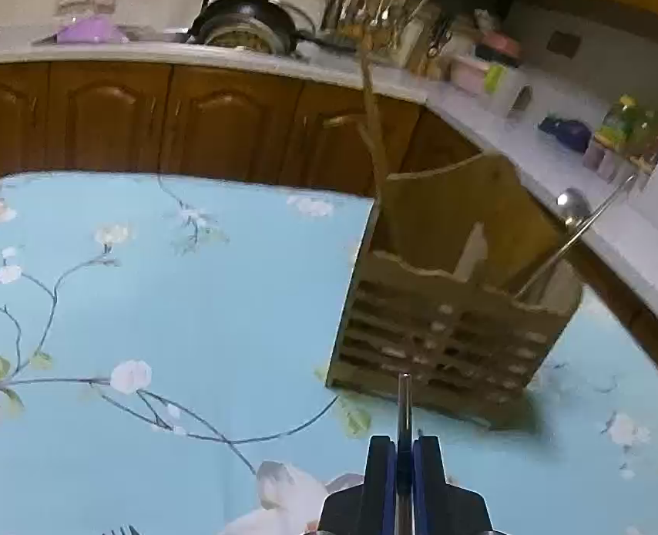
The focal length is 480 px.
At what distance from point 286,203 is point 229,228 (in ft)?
0.311

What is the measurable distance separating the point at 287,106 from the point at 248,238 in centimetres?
85.7

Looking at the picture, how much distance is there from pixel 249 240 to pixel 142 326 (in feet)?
0.544

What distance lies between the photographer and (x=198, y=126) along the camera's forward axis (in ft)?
4.048

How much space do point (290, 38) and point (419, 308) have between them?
47.93 inches

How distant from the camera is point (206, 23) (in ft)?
3.990

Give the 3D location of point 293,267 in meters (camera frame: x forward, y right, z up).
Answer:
(0.478, -0.036, 0.000)

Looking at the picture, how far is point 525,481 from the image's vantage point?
313 mm

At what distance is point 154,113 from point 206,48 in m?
0.218

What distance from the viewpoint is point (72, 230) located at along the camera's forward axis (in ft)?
1.487

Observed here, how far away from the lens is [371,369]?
0.330 m

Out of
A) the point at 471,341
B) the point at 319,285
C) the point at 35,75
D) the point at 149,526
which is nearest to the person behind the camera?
the point at 149,526

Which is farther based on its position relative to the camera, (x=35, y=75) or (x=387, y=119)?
(x=387, y=119)

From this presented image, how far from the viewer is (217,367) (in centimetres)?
35.3

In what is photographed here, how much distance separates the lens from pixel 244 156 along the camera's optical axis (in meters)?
1.316

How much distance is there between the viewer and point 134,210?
0.505 meters

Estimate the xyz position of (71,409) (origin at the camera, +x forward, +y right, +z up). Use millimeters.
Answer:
(287, -182, -90)

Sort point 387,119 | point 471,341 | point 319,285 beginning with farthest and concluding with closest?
point 387,119 > point 319,285 > point 471,341

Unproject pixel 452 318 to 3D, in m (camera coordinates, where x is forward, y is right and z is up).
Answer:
(0.291, 0.077, -0.032)

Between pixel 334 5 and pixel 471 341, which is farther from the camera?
pixel 334 5

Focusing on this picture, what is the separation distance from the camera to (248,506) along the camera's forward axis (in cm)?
26.1

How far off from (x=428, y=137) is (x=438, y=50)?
56.5cm

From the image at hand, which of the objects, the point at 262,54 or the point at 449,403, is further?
the point at 262,54
